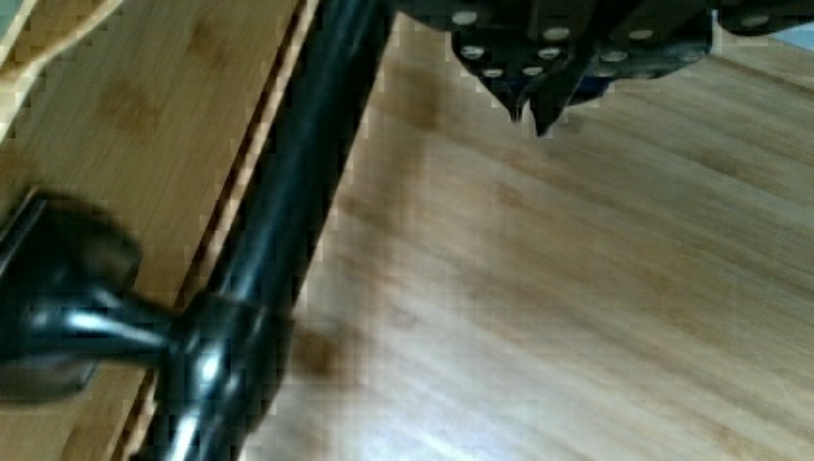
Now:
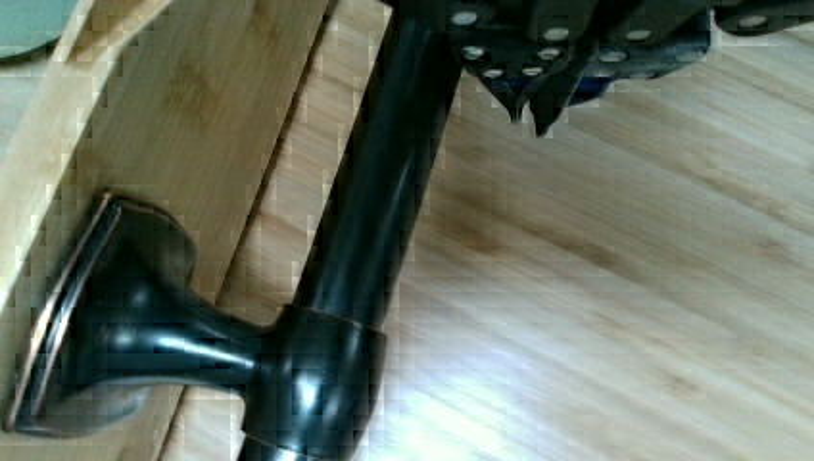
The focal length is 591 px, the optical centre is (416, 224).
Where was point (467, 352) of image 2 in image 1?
hidden
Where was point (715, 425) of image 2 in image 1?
[424, 348]
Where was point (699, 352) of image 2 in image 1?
[418, 282]
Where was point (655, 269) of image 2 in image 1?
[389, 208]
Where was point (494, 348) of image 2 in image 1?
hidden
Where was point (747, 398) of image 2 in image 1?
[458, 324]
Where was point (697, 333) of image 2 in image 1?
[419, 264]
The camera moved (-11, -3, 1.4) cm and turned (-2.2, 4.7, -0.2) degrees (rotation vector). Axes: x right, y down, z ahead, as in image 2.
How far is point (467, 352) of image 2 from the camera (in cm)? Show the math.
Match in image 1: hidden, so can't triangulate
Depth by eye ~ 20.0 cm
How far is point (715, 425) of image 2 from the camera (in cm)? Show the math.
Match in image 1: (424, 348)
Lens distortion: small
With the camera's turn undone = (424, 348) rotated by (2.2, -4.7, 0.2) degrees = (375, 325)
Parallax in x = 375 - 715 = -340 px
Pixels from centre = 375 - 416 = -41 px
Depth = (focal length * move right - pixels from centre * move ahead) / parallax = (591 * (-11) - (-41) * 1.4) / (-340) = (-6501 - (-57.4)) / (-340) = -6443.6 / (-340) = 19.0 cm
